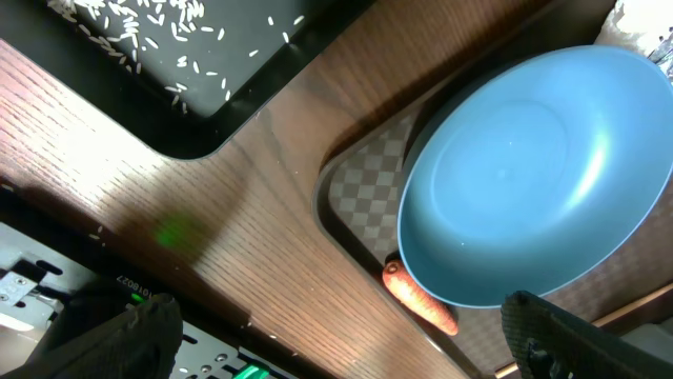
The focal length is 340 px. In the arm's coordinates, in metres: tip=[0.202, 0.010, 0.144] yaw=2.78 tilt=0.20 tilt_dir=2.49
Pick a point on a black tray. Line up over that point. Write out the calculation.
Black tray: at (185, 137)
Where the gripper would land: (293, 129)
Error right in the picture ≈ -0.063 m
Error up in the picture ≈ 0.006 m (measured in the arm's xy plane; from this camera angle, the point appears below the landing spot)
Picture right, in the arm's axes = (cos(yaw), sin(yaw)) = (cos(2.78), sin(2.78)) = (-0.935, 0.354)
Picture up, in the arm's axes = (-sin(yaw), cos(yaw)) = (-0.354, -0.935)
Move = error right × picture right + error up × picture up = -0.063 × (-0.935, 0.354) + 0.006 × (-0.354, -0.935) = (0.057, -0.028) m
Goal = tip + move = (0.202, 0.010) + (0.057, -0.028) = (0.259, -0.018) m
Length of the move = √(0.057² + (-0.028)²) = 0.064 m
Already lined up (within 0.02 m)? 0.064 ≥ 0.02, so no
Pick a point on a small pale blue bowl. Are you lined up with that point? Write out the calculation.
Small pale blue bowl: at (541, 172)
Where the gripper would land: (293, 129)
Error right in the picture ≈ 0.194 m
Error up in the picture ≈ -0.042 m
Picture right, in the arm's axes = (cos(yaw), sin(yaw)) = (cos(2.78), sin(2.78)) = (-0.935, 0.354)
Picture up, in the arm's axes = (-sin(yaw), cos(yaw)) = (-0.354, -0.935)
Move = error right × picture right + error up × picture up = 0.194 × (-0.935, 0.354) + (-0.042) × (-0.354, -0.935) = (-0.167, 0.108) m
Goal = tip + move = (0.202, 0.010) + (-0.167, 0.108) = (0.035, 0.118) m
Length of the move = √((-0.167)² + 0.108²) = 0.199 m
Lined up (within 0.02 m)? 0.199 ≥ 0.02, so no
